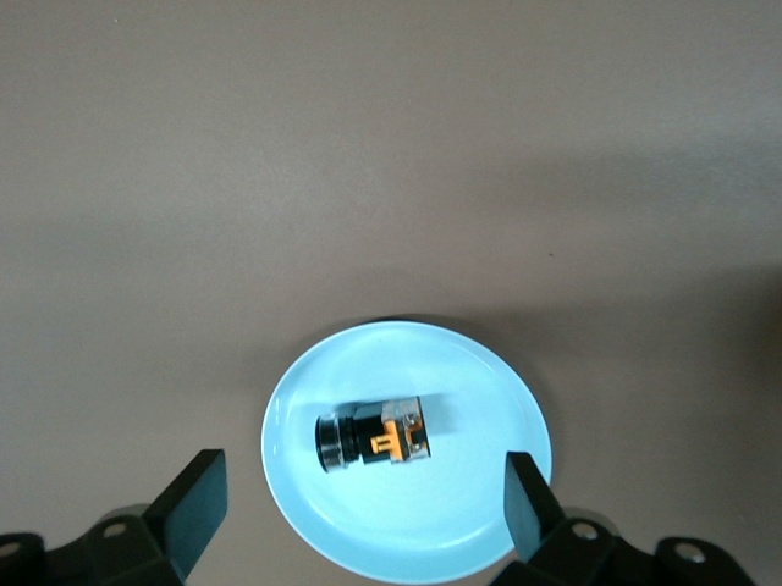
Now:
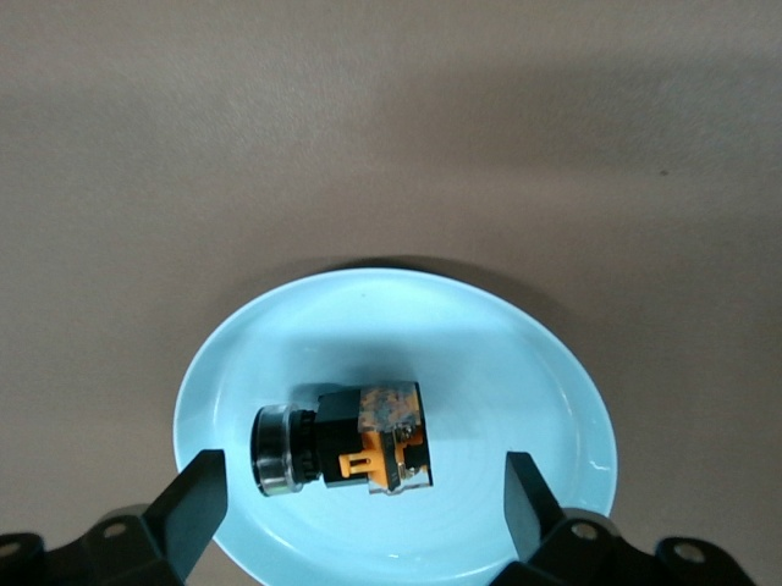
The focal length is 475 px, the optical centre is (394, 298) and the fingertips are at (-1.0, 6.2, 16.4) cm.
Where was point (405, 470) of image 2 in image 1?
[412, 447]
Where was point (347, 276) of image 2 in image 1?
[370, 328]
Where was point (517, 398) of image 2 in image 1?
[484, 401]
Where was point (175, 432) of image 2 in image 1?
[262, 436]
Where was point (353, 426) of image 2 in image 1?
[378, 419]
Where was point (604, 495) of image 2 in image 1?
[546, 467]
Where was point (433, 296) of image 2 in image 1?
[424, 337]
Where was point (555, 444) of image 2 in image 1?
[513, 432]
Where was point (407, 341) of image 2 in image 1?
[410, 368]
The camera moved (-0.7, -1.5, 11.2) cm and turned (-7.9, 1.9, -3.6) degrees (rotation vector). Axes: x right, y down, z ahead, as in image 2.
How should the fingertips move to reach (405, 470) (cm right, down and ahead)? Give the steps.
Match in image 1: (412, 447)
Lens distortion: small
Without the rotation = (412, 447) rotated by (7.9, -1.9, 3.6) degrees = (389, 378)
Parallax in y = 378 − 470 = -92 px
Pixels from centre = 378 − 298 = 80 px
Depth = (focal length × move down − pixels from centre × move ahead) / parallax = (475 × (-1.5) − 80 × 11.2) / (-92) = (-712.5 − 896) / (-92) = -1608.5 / (-92) = 17.5 cm
Right of the camera = (x − centre x) × depth / focal length = (405 − 394) × 17.5 / 475 = 0.4 cm
Down from the camera = (y − centre y) × depth / focal length = (470 − 298) × 17.5 / 475 = 6.3 cm
Offset = (right, down, depth) − fingertips = (0.4, 6.3, 17.5) − (-1.0, 6.2, 16.4) = (1.4, 0.1, 1.1) cm
Would closing now pinch that exact spot? maybe
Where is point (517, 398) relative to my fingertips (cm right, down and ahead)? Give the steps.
Match in image 1: (484, 401)
Lens distortion: small
Without the rotation = (484, 401) rotated by (7.9, -1.9, 3.6) degrees = (462, 338)
Parallax in y = 338 − 398 = -60 px
Pixels from centre = 338 − 298 = 40 px
Depth = (focal length × move down − pixels from centre × move ahead) / parallax = (475 × (-1.5) − 40 × 11.2) / (-60) = (-712.5 − 448) / (-60) = -1160.5 / (-60) = 19.3 cm
Right of the camera = (x − centre x) × depth / focal length = (517 − 394) × 19.3 / 475 = 5.0 cm
Down from the camera = (y − centre y) × depth / focal length = (398 − 298) × 19.3 / 475 = 4.1 cm
Offset = (right, down, depth) − fingertips = (5.0, 4.1, 19.3) − (-1.0, 6.2, 16.4) = (6.0, -2.1, 2.9) cm
Would closing now pinch that exact spot? no
